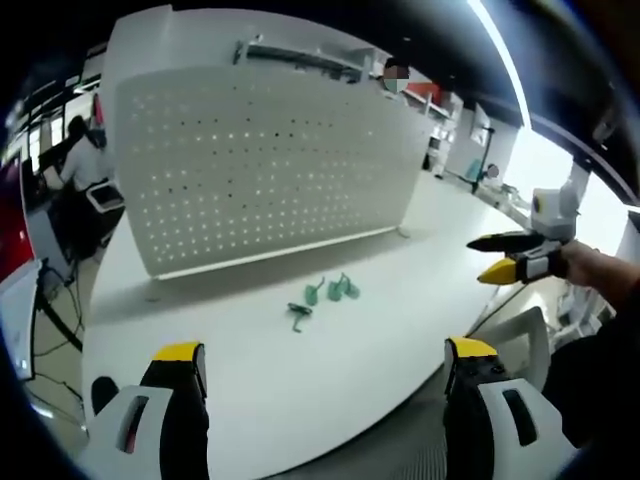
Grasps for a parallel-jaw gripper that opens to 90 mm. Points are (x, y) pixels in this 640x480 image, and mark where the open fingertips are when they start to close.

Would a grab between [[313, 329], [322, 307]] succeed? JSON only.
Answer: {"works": false, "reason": "misses"}

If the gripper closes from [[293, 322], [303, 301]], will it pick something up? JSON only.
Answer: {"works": true}

